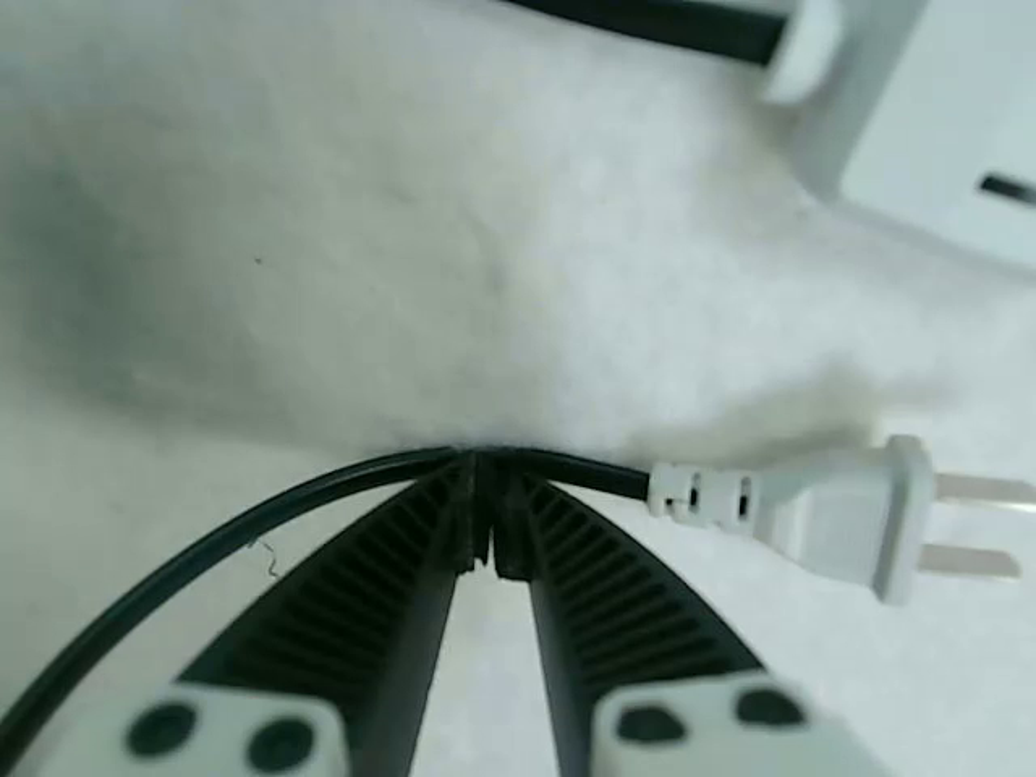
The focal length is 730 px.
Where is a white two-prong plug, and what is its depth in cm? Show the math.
Position in the image: (839, 510)
Endpoints: (817, 572), (863, 448)
Span in the image = √((863 − 817)² + (572 − 448)²) = 132 px
Physical span ≈ 2.4 cm
Depth = focal length × physical span / span in the image = 730 × 2.4 / 132 = 13.3 cm
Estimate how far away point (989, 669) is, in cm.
16.8
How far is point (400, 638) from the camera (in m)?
0.092
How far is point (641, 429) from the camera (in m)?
0.145
